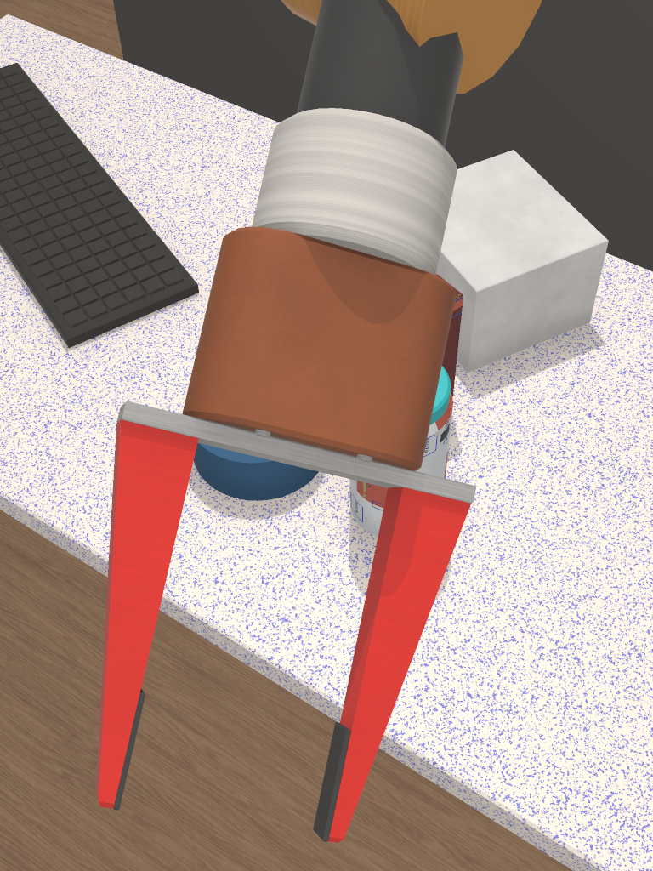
Q1. Straight-line distance, the spot at 544,231 to the keyboard at 75,224? Report lengths in centimeters.
A1. Somewhere around 44.6 cm.

Q2. Straight-line distance, the box at 516,259 to the spot at 281,182? Report lengths in centimeters.
A2. Somewhere around 57.9 cm.

Q3. Straight-line distance, the spot at 616,40 to the spot at 575,326? Report lengths in centimeters.
A3. Somewhere around 32.9 cm.

Q4. Straight-line distance, the spot at 100,304 to the spot at 132,266? Report lengths in centimeters.
A4. Somewhere around 5.5 cm.

